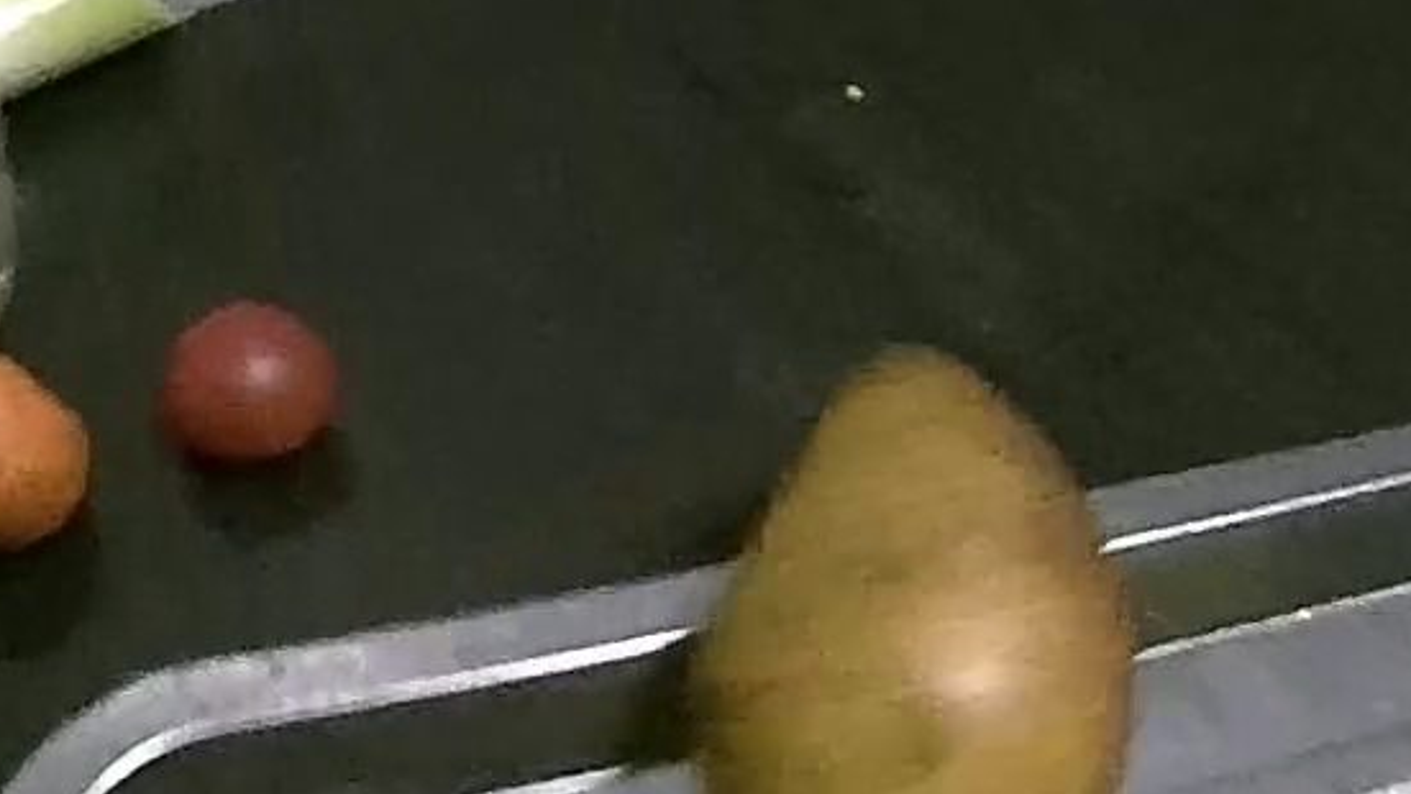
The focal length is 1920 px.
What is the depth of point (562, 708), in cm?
24.6
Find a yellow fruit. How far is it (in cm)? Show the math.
Location: (918, 662)
Edge pixels: (729, 590), (1114, 787)
Size in pixels = sqrt((1114 - 729)^2 + (787 - 590)^2) = 432 px
Real size ≈ 4.8 cm
Depth = focal length * real size / size in pixels = 1920 * 4.8 / 432 = 21.3 cm
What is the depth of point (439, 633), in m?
0.24
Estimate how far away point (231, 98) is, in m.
0.34
